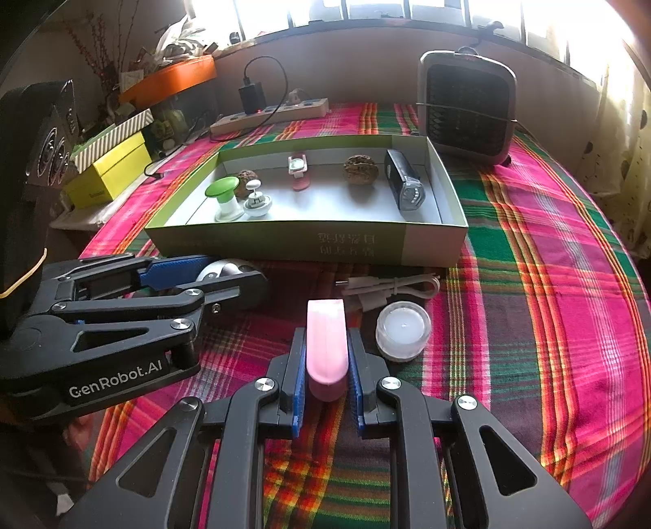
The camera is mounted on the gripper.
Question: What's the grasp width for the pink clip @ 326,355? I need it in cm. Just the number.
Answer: 1.7

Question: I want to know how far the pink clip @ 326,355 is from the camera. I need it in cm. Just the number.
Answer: 10.1

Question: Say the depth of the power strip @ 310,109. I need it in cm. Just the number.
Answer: 39.7

